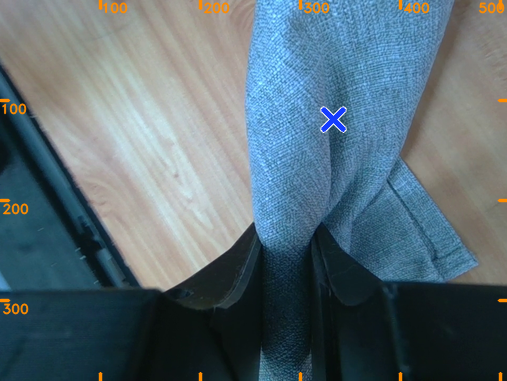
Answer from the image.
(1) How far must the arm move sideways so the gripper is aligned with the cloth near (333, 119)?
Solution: Right by 1.6 cm
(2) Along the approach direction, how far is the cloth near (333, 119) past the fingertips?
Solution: 0.9 cm
